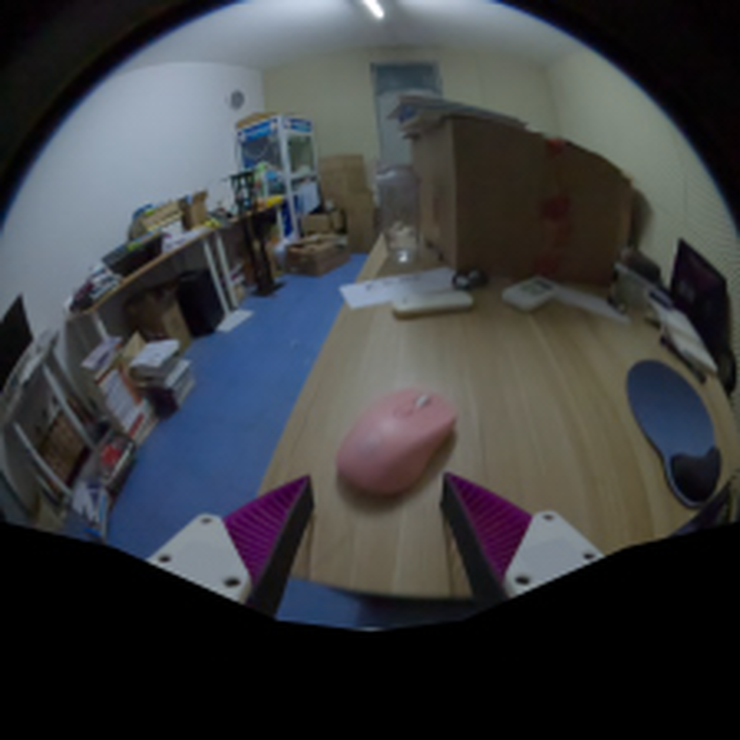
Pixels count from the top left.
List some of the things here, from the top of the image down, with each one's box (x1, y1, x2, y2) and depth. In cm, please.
1. large cardboard box: [413, 116, 631, 284], 40.3 cm
2. large cardboard box: [317, 155, 370, 208], 271.4 cm
3. clear plastic bottle: [377, 165, 420, 264], 49.0 cm
4. large cardboard box: [344, 192, 377, 254], 291.2 cm
5. large cardboard box: [301, 215, 334, 235], 297.2 cm
6. large cardboard box: [287, 238, 350, 278], 252.4 cm
7. white paper sheet: [340, 268, 453, 307], 48.2 cm
8. black computer tower: [178, 271, 225, 337], 183.2 cm
9. white calculator: [502, 278, 558, 311], 40.9 cm
10. large cardboard box: [126, 284, 192, 353], 151.9 cm
11. white power strip: [393, 291, 472, 317], 40.4 cm
12. pink computer mouse: [337, 387, 456, 496], 20.1 cm

